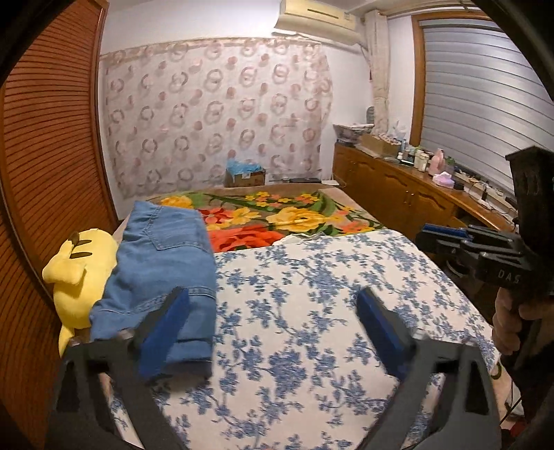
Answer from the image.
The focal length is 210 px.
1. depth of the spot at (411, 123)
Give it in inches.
~56.4 in
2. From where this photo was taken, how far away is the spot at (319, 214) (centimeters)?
~114.6 cm
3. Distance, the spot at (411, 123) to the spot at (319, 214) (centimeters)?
~136.6 cm
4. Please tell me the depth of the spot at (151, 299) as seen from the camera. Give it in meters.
~0.209 m
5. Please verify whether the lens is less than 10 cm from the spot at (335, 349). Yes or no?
No
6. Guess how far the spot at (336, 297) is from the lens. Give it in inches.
~13.2 in
